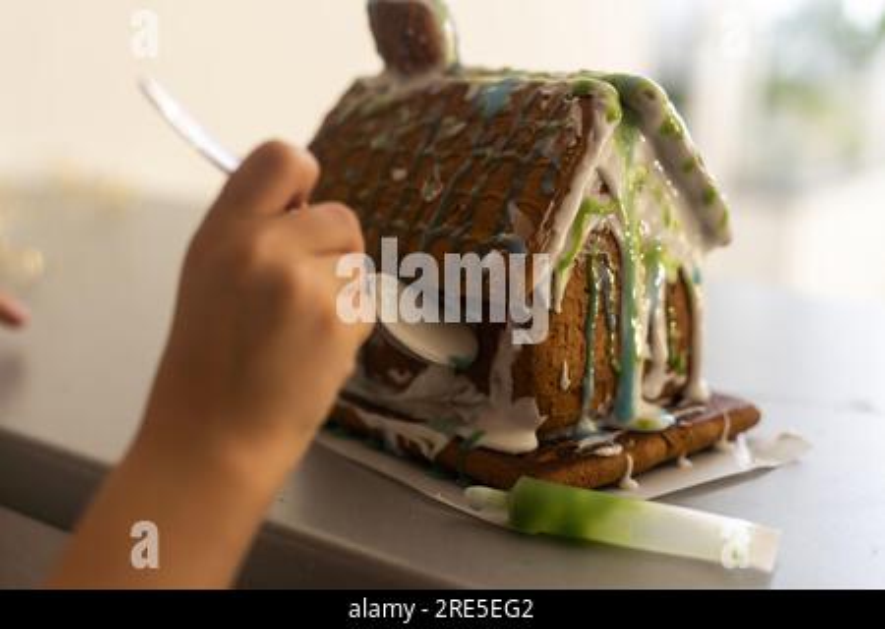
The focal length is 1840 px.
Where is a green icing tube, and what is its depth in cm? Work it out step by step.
Location: (632, 523)
Opposite edges: (467, 492), (773, 551)
Size in the image = sqrt((773 - 467)^2 + (551 - 492)^2) = 312 px
True size ≈ 10.2 cm
Depth = focal length * true size / size in the image = 1840 * 10.2 / 312 = 60.2 cm
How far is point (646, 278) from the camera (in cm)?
66.2
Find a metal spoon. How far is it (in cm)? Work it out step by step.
Location: (402, 333)
Opposite edges: (142, 85), (469, 364)
Size in the image = sqrt((469 - 142)^2 + (364 - 85)^2) = 430 px
True size ≈ 15.2 cm
Depth = focal length * true size / size in the image = 1840 * 15.2 / 430 = 65.0 cm
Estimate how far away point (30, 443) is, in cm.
67.8
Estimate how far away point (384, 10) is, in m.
0.744
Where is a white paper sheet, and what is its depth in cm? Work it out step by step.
Location: (646, 490)
Opposite edges: (327, 447), (807, 451)
Size in the image = sqrt((807 - 327)^2 + (451 - 447)^2) = 480 px
True size ≈ 17.6 cm
Depth = focal length * true size / size in the image = 1840 * 17.6 / 480 = 67.5 cm
